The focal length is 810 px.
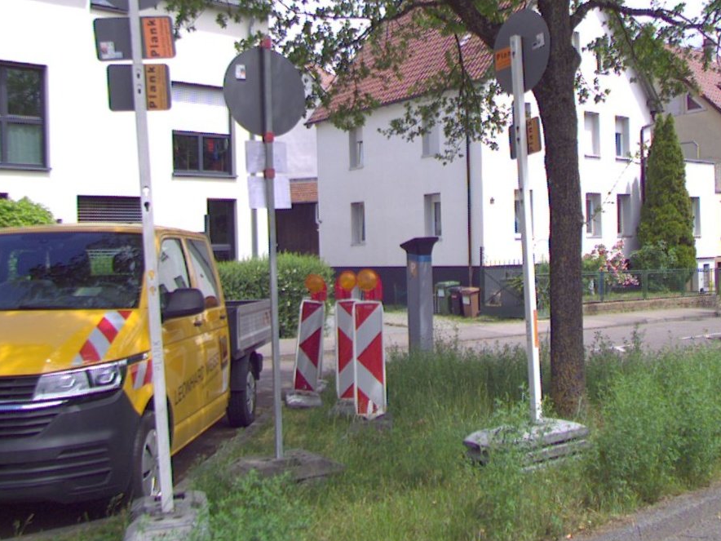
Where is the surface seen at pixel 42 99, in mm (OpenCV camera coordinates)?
(-7126, -3678, 18225)

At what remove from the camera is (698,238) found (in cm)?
2994

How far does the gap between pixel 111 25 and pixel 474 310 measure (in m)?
22.0

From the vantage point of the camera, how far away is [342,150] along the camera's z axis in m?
32.3

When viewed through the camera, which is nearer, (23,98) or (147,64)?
(147,64)

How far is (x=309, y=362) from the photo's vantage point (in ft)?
31.3

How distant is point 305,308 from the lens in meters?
9.54

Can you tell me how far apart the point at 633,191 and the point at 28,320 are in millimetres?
29437

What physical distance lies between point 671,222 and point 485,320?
34.0 feet

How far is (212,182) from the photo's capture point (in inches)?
808

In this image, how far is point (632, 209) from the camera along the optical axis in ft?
103

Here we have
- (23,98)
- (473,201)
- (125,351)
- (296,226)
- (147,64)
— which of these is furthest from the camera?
(296,226)

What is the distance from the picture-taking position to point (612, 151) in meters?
30.4

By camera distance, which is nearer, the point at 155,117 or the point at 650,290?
the point at 155,117

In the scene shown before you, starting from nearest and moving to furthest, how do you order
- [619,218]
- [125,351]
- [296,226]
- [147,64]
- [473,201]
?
[147,64]
[125,351]
[473,201]
[619,218]
[296,226]

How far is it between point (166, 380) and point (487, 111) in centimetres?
589

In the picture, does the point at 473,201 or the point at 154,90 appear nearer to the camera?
the point at 154,90

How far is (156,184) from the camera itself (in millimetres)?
4342

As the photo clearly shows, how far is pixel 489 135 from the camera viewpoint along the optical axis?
12075 mm

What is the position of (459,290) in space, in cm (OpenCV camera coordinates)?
(318, 60, 2588)

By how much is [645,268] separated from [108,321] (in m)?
24.6

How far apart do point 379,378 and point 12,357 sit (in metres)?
5.11

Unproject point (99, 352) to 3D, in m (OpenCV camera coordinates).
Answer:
(-1.51, 0.45, 4.72)
